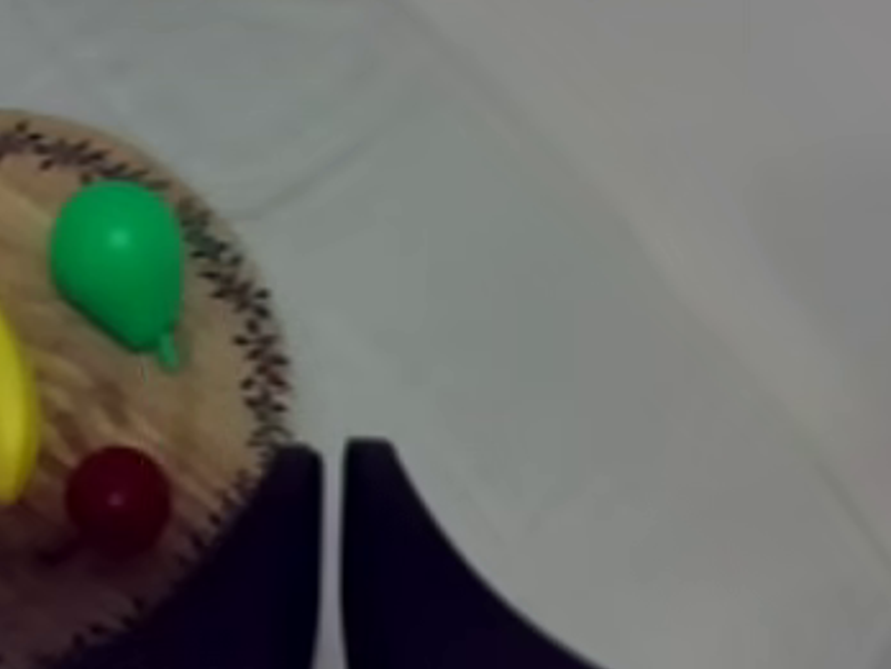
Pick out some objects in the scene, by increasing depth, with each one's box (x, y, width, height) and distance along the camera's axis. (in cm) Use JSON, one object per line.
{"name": "red toy ball", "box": [64, 446, 108, 110], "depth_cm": 40.4}
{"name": "green toy pear", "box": [49, 182, 135, 190], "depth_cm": 43.2}

